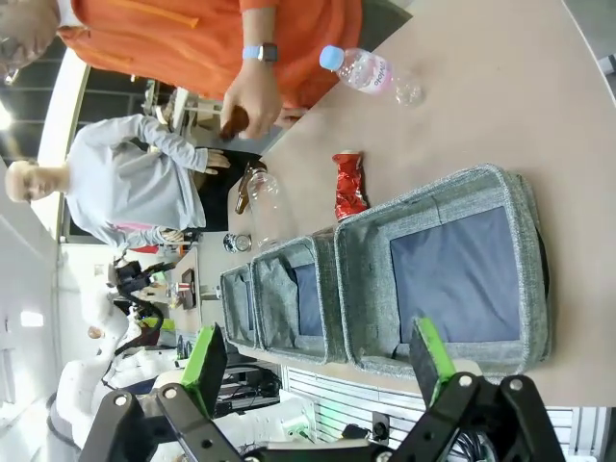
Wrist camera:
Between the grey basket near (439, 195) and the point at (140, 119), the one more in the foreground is the grey basket near (439, 195).
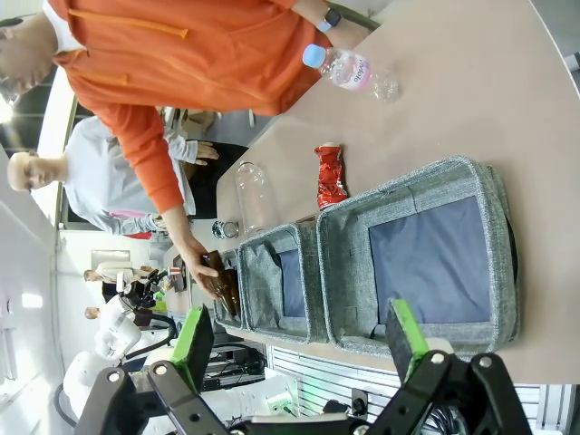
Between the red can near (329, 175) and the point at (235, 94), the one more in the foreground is the red can near (329, 175).
